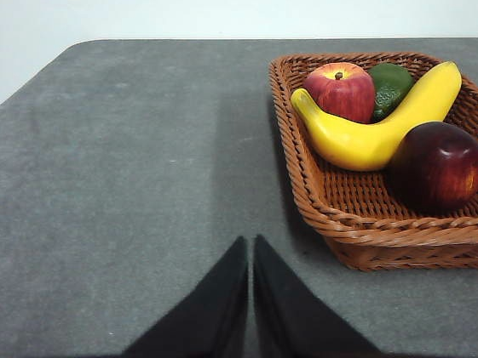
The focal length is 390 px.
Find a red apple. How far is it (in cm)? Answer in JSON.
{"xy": [342, 88], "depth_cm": 33.9}
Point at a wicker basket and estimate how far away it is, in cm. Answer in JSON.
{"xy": [370, 230], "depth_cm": 20.9}
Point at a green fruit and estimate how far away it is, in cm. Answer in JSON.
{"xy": [393, 81], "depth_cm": 38.3}
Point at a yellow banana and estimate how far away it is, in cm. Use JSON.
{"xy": [349, 144], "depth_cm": 30.6}
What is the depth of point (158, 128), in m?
0.416
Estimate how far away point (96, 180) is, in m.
0.339
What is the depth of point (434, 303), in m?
0.240
